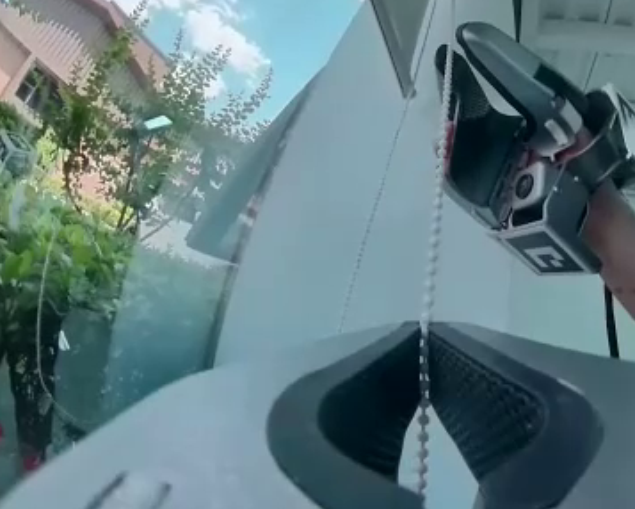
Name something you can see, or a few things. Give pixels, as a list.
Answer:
- bead chain [429,276]

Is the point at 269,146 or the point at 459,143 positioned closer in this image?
the point at 459,143

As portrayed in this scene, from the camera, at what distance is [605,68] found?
790 mm

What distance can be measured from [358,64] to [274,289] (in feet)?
1.280

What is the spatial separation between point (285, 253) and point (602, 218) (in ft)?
1.150

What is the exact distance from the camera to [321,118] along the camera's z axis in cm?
39.9

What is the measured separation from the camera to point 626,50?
52.2cm

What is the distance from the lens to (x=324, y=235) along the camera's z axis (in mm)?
352

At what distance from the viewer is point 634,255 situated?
4.45 inches

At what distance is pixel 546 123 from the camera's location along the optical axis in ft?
0.390

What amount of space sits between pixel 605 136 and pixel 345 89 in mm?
386

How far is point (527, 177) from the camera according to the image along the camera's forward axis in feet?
0.447

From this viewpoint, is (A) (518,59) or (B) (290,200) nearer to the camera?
(A) (518,59)

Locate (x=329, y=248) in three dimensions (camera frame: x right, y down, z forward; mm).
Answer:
(15, -8, 346)

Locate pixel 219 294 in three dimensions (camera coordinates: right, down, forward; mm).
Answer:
(-143, 60, 417)

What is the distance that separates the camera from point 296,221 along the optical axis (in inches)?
14.78

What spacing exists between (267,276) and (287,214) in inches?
3.45
